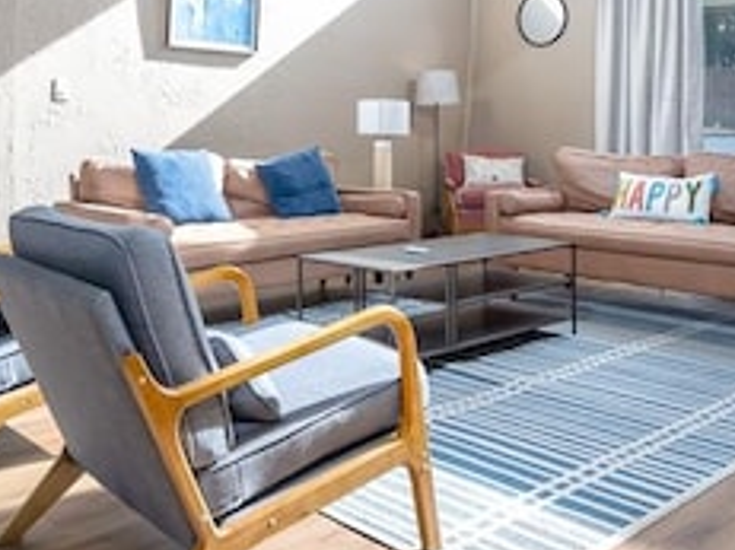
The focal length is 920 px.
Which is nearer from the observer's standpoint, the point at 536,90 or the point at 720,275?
the point at 720,275

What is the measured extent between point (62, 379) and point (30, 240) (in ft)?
0.99

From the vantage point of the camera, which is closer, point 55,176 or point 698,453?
point 698,453

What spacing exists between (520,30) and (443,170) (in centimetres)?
133

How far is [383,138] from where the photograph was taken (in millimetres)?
6826

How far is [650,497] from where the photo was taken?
2.57m

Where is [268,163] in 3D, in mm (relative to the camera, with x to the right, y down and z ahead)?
(-591, -685, 5421)

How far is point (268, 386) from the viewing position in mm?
1998

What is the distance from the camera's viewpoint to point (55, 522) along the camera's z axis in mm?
2394

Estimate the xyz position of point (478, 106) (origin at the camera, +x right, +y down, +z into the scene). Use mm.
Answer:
(945, -1467, 7731)

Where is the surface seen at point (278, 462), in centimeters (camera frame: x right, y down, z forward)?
(-18, 36, 195)

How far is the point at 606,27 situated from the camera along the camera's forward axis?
6666 millimetres

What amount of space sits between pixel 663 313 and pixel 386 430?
2949mm

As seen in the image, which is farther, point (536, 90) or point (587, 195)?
point (536, 90)

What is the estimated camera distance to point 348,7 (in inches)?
263

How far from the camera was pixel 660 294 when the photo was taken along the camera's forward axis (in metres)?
5.25

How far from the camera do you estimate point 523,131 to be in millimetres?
7477

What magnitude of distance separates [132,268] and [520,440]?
1625mm

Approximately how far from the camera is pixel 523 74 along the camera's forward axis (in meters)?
7.39

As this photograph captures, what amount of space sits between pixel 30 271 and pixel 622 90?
18.6 feet

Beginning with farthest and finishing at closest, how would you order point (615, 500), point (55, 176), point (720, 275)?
1. point (55, 176)
2. point (720, 275)
3. point (615, 500)

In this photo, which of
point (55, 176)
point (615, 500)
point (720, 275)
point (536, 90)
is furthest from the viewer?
point (536, 90)

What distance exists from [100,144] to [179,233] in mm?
1234
